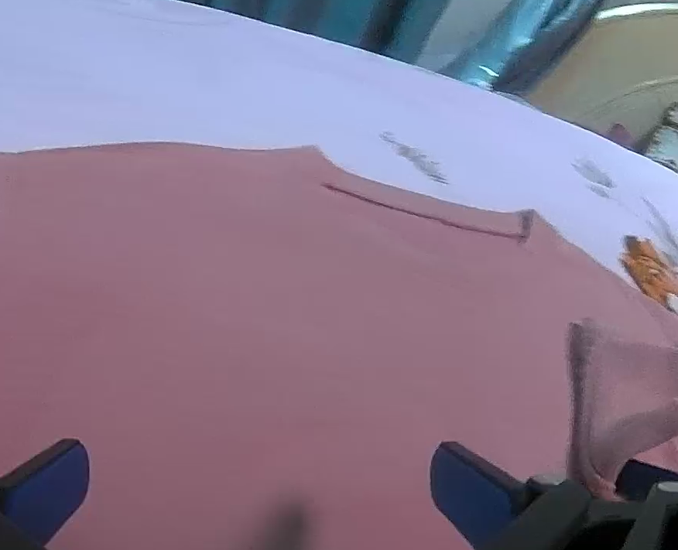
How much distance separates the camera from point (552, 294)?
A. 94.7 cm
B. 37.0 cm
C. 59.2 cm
B
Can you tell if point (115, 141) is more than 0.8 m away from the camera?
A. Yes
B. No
B
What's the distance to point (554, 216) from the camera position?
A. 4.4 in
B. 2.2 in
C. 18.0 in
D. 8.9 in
C
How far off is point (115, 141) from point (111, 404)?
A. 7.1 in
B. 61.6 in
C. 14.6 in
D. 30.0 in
A
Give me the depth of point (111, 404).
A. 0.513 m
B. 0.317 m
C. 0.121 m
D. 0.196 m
D
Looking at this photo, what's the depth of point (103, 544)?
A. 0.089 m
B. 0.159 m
B
